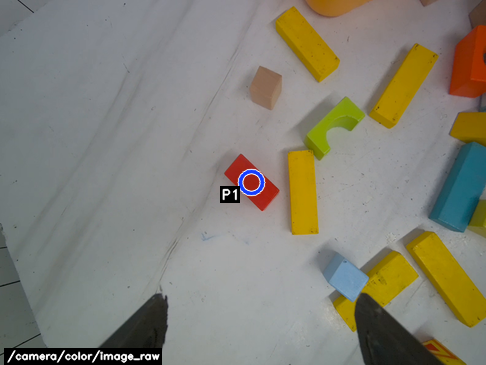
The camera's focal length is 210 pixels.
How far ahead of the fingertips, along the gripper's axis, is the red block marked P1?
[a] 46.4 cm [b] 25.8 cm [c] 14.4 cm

[c]

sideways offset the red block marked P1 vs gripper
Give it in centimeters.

Left: 0.3 cm.

